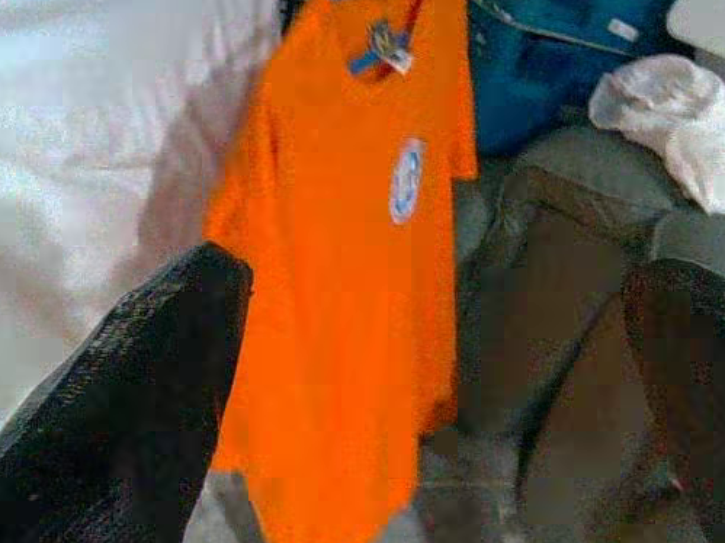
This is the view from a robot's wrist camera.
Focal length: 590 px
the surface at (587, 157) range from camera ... 673 millimetres
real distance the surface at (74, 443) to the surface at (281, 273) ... 292 millimetres
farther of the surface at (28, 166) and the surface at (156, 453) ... The surface at (28, 166)
